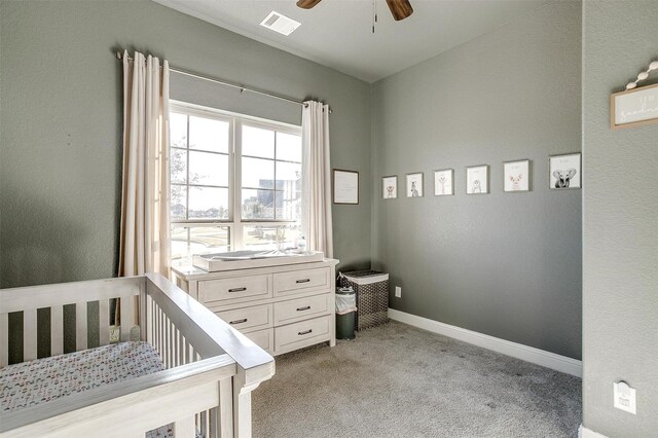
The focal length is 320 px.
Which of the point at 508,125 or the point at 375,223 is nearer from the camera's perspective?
the point at 508,125

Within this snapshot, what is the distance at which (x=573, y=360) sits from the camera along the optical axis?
226 cm

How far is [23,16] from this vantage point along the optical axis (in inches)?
74.3

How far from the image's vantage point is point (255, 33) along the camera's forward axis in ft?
9.10

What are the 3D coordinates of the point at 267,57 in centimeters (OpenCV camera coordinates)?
(-55, -146, 292)

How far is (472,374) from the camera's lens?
7.46ft

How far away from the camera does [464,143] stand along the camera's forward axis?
290cm

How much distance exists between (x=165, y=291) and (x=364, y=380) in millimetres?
1464

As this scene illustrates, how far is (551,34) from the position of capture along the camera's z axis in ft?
7.71

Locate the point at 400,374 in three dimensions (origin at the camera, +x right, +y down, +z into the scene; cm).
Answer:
(50, 109, 227)

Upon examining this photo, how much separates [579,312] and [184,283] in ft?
8.86

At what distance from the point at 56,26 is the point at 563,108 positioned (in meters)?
3.39

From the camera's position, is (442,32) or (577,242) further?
(442,32)

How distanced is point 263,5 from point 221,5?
1.04ft

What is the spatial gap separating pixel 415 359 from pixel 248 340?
1970 mm

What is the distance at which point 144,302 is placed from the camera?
1.75 metres

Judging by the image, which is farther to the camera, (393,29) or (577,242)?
(393,29)

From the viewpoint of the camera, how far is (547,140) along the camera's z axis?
94.4 inches

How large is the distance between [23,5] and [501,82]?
10.8ft

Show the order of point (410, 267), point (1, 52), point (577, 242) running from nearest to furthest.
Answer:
point (1, 52) → point (577, 242) → point (410, 267)

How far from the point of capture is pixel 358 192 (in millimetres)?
3627

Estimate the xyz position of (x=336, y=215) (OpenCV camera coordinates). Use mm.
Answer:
(82, -38, 3441)

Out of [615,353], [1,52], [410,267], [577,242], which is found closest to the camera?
[615,353]
